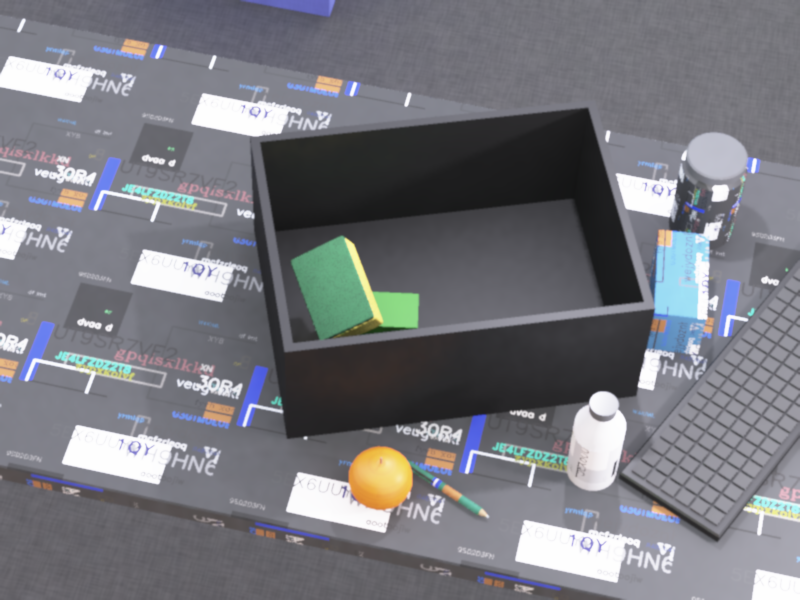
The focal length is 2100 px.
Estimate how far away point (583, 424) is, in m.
2.238
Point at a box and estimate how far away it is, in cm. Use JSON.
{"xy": [679, 291], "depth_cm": 238.6}
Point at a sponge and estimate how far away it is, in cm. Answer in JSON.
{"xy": [336, 290], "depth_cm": 232.0}
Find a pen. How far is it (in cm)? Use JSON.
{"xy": [446, 489], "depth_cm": 229.6}
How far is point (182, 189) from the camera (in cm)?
254.4
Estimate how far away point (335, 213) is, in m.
2.497
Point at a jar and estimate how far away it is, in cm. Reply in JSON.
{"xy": [709, 187], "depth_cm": 241.6}
